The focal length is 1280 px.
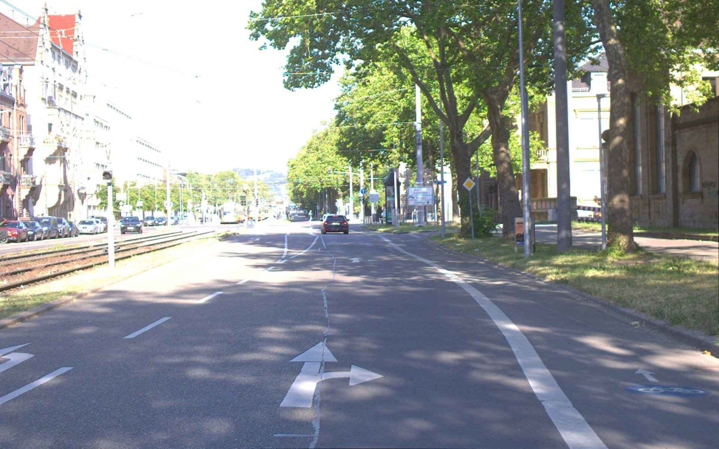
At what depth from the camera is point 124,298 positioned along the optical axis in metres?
24.4

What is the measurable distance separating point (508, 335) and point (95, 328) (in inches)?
225

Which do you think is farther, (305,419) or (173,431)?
(305,419)

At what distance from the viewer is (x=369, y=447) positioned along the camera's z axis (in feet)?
28.6

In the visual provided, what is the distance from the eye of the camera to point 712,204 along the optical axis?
54.8m

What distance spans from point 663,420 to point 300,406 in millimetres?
2954

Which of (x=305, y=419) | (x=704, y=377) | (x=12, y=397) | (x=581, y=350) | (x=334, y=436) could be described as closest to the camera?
(x=334, y=436)

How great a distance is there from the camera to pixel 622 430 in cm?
964

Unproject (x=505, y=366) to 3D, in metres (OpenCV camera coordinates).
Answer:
(1.58, 1.55, 13.62)

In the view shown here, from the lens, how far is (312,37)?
4506 centimetres

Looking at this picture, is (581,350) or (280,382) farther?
(581,350)

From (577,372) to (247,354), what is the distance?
146 inches

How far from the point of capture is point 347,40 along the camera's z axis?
53.8 meters

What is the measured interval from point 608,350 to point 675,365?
1.43 meters

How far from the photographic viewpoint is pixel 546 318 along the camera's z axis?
19832 millimetres

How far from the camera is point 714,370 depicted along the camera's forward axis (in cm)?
1367

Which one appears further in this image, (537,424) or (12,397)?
(12,397)

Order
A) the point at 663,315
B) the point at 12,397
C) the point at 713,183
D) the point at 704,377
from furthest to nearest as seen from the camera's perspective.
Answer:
1. the point at 713,183
2. the point at 663,315
3. the point at 704,377
4. the point at 12,397

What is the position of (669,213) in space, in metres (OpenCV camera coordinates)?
(14.78, -0.32, 60.82)

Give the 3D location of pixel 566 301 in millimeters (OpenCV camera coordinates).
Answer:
(3859, 1484, 23627)

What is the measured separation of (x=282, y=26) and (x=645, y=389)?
39106mm

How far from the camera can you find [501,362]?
14001 millimetres

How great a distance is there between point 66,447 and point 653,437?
421 cm
